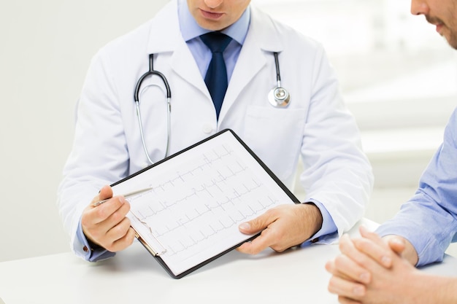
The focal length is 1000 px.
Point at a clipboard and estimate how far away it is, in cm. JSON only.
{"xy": [200, 202], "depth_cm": 221.1}
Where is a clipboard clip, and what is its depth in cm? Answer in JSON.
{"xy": [149, 246], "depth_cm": 211.9}
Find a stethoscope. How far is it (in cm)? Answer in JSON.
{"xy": [274, 100], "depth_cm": 252.9}
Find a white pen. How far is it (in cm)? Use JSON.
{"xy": [124, 195], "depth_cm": 214.0}
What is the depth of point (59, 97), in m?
3.168
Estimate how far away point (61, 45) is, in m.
3.146
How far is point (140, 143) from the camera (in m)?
2.512
